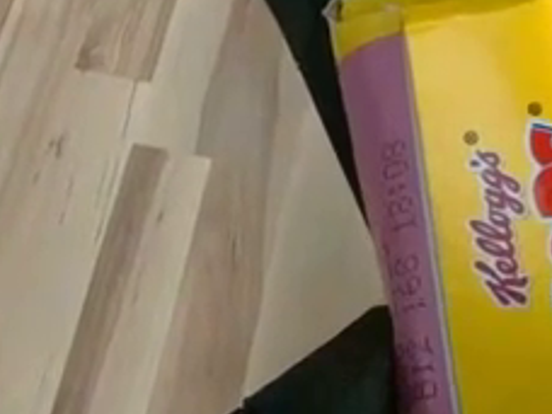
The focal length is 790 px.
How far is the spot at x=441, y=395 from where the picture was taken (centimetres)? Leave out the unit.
8.6
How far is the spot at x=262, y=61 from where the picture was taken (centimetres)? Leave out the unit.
49.3
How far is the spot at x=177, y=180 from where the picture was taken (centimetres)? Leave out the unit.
46.5
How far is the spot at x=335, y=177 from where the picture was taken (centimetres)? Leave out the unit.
46.4
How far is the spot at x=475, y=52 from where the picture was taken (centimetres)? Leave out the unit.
9.4
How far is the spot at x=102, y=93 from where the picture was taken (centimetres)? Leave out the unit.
48.5
